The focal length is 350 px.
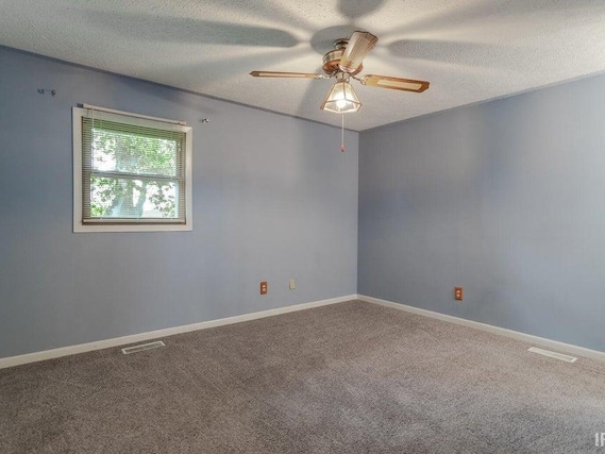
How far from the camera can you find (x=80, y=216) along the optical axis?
2.81 meters

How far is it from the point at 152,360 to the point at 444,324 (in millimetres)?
2789

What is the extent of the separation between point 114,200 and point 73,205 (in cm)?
29

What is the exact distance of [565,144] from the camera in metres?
2.92

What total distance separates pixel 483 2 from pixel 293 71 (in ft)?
4.78

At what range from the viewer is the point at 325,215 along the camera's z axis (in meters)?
4.46

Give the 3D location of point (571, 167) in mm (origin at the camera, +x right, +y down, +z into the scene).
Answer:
(2258, -500, 2892)

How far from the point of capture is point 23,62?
2.59m

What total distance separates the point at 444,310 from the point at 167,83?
3.59m

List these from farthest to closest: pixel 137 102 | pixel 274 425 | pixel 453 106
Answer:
pixel 453 106 > pixel 137 102 > pixel 274 425

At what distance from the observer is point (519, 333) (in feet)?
10.5

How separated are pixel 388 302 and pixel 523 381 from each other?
203cm

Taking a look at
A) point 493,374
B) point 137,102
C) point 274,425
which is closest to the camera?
point 274,425

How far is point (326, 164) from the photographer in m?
4.47

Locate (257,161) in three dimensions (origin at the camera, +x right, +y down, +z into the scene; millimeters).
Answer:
(-484, -718, 3823)

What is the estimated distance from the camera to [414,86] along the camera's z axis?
7.57 ft

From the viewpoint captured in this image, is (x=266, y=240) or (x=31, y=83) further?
(x=266, y=240)

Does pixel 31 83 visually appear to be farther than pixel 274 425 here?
Yes

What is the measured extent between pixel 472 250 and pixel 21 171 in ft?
13.1

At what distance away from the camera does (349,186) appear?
15.4ft

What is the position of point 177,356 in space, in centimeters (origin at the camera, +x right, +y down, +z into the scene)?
(-98, 101, 276)

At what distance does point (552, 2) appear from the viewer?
187 cm

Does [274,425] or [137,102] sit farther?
[137,102]
